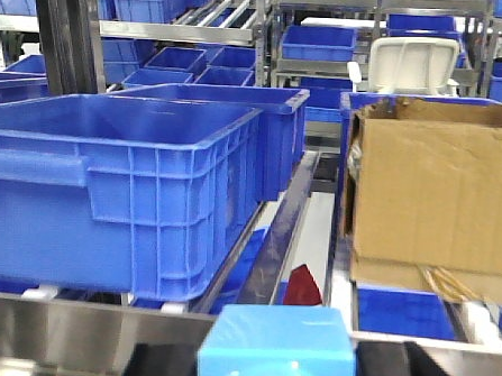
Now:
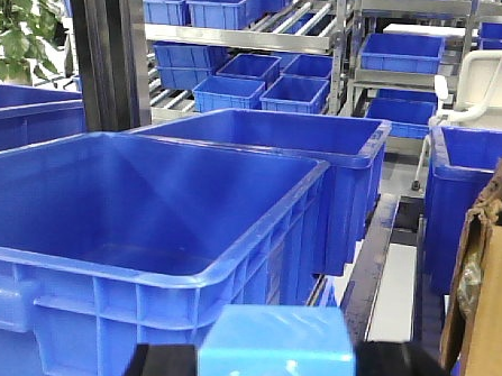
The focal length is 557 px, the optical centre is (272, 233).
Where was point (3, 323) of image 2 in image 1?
[70, 182]
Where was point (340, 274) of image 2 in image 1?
[275, 199]
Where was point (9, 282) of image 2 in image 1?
[72, 156]
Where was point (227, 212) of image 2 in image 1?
hidden
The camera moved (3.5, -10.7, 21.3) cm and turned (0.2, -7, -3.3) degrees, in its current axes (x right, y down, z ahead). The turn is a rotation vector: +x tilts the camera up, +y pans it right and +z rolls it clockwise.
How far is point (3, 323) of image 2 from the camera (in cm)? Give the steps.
In image 1: (70, 182)
Lens distortion: small
With the camera's turn undone = (70, 182) rotated by (-0.2, 7, 3.3) degrees = (147, 177)
Shift in y = 177 - 323 = -146 px
Pixels from centre = 177 - 233 = -56 px
Depth = (focal length * move down - pixels from centre * move ahead) / shift = (557 * (-10.7) - (-56) * 21.3) / (-146) = (-5959.9 - (-1192.8)) / (-146) = -4767.1 / (-146) = 32.7 cm
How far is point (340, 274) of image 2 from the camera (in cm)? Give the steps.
In image 1: (275, 199)
Lens distortion: small
With the camera's turn undone = (275, 199) rotated by (-0.2, 7, 3.3) degrees = (345, 203)
Shift in y = 203 - 274 = -71 px
Pixels from centre = 203 - 233 = -30 px
Depth = (focal length * move down - pixels from centre * move ahead) / shift = (557 * (-10.7) - (-30) * 21.3) / (-71) = (-5959.9 - (-639)) / (-71) = -5320.9 / (-71) = 74.9 cm
